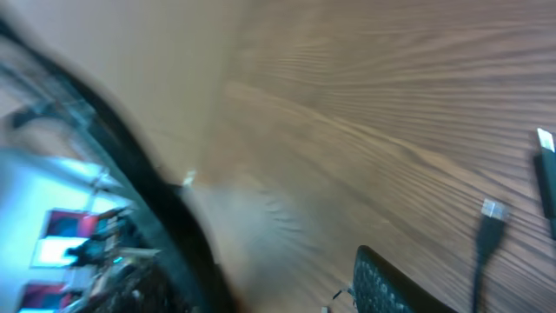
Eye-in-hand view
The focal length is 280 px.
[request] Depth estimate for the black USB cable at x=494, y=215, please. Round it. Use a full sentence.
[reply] The camera sees the black USB cable at x=494, y=215 at a depth of 22 cm.
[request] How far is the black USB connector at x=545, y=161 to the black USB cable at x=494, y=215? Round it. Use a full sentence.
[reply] The estimated distance from the black USB cable at x=494, y=215 to the black USB connector at x=545, y=161 is 5 cm.
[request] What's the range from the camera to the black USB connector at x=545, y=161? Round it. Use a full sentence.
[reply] Relative to the camera, the black USB connector at x=545, y=161 sits at a depth of 20 cm.
